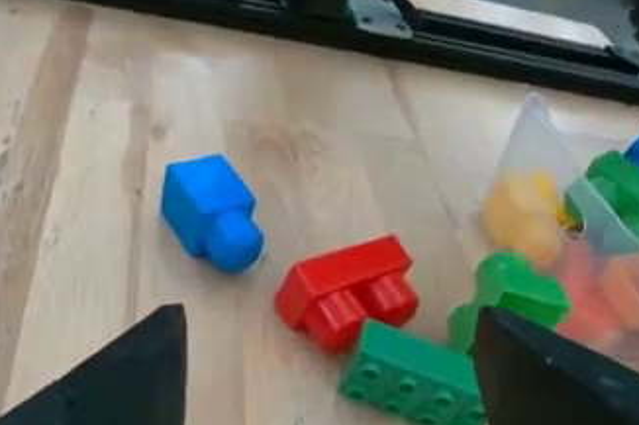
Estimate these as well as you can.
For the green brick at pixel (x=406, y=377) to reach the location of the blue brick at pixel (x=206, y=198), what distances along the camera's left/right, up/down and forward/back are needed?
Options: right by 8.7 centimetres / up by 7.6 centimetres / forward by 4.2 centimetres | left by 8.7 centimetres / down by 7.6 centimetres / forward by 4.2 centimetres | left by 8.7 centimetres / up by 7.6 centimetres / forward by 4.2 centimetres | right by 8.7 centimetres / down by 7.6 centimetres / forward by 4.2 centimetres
left by 8.7 centimetres / up by 7.6 centimetres / forward by 4.2 centimetres

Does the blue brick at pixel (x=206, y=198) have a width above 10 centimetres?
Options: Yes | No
No

